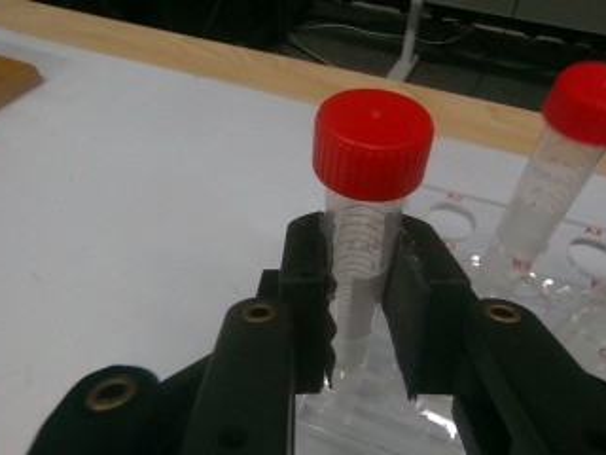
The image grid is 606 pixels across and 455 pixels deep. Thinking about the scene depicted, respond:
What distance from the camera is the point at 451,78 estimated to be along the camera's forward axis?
1549 mm

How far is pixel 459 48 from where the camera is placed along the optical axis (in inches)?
67.39

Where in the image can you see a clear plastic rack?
(569, 279)

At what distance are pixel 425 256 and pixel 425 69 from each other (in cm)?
169.7

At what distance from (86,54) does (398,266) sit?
0.389 m

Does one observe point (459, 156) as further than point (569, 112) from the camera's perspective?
Yes

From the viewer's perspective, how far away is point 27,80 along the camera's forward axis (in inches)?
12.74

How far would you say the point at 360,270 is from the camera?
8.8cm

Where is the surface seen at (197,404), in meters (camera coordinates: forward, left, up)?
(0.052, 0.013, -0.022)

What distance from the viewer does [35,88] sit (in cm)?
33.2

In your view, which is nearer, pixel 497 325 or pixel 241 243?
pixel 497 325

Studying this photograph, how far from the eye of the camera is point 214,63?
15.79 inches

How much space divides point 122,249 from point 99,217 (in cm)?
3.1

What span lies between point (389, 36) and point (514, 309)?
194.5 cm

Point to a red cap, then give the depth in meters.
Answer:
(368, 181), 0.065 meters

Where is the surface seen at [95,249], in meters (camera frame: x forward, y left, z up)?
(0.225, 0.112, -0.012)

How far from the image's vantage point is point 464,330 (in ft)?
0.235

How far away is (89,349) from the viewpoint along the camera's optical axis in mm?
187

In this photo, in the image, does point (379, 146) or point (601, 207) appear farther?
point (601, 207)
